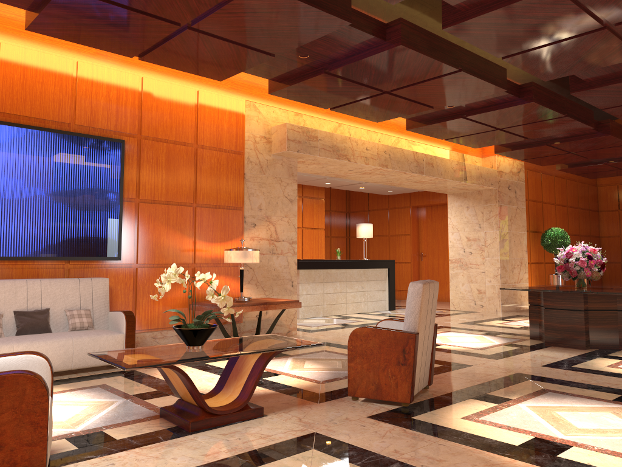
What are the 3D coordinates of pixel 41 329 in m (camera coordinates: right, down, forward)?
(-2.70, 1.18, 5.39)

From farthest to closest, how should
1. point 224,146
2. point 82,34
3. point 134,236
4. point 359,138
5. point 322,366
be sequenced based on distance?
point 359,138 > point 224,146 > point 134,236 > point 322,366 > point 82,34

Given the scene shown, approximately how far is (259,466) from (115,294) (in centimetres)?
399

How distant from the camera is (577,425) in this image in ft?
12.1

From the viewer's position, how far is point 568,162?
1187 cm

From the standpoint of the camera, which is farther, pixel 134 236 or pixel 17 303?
pixel 134 236

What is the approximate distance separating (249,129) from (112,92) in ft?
6.78

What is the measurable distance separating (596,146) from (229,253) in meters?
7.53

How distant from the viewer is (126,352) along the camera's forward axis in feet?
12.3

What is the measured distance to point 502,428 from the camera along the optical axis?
3623 mm

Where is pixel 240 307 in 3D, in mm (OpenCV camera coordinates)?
(-856, 1153, 6511)

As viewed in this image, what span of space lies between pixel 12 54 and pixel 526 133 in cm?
767

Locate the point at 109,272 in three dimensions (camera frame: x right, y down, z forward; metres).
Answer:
(-2.38, 0.71, 6.34)

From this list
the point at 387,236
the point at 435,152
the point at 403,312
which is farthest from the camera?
the point at 387,236

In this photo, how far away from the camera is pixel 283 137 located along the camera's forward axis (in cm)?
798

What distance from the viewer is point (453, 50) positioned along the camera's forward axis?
238 inches

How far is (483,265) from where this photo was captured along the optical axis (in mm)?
12182

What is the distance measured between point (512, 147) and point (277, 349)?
325 inches

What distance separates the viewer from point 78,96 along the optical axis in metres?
6.24

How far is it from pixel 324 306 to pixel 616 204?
36.0 feet

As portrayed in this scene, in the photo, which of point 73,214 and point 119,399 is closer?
point 119,399

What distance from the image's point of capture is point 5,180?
562 cm

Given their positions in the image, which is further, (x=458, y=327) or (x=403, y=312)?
(x=403, y=312)
